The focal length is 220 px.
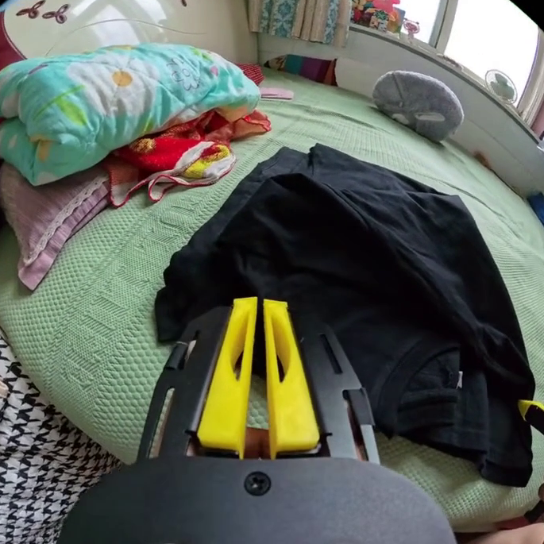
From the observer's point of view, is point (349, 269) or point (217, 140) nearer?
point (349, 269)

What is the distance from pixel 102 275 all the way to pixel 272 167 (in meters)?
0.292

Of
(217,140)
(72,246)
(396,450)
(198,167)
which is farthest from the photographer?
(217,140)

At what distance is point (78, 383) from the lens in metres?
0.161

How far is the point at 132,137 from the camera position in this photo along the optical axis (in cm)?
25.7

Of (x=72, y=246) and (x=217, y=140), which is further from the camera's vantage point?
(x=217, y=140)

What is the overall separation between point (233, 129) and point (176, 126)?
0.147 m

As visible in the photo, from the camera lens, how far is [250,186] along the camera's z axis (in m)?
0.301

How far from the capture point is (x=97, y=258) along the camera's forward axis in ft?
0.793

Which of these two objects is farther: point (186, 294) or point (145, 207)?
point (145, 207)

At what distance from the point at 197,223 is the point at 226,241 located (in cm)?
9.4

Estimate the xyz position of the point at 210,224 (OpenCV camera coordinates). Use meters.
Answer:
(-0.072, -0.057, 0.256)

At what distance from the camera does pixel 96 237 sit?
0.849 feet

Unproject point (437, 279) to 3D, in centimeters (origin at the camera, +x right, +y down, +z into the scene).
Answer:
(19.4, 0.1, 22.3)

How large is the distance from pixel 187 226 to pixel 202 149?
17.0 centimetres

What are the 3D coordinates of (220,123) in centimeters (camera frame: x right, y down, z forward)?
(-10.6, -33.0, 43.3)

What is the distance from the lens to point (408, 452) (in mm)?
166

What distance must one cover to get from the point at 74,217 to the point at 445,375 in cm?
50.8

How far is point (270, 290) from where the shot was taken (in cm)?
21.0

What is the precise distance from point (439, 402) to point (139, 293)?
338mm

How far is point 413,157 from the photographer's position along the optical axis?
22.67 inches

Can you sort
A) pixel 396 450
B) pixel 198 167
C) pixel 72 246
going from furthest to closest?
pixel 198 167 > pixel 72 246 > pixel 396 450

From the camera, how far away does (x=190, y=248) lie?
0.225 metres
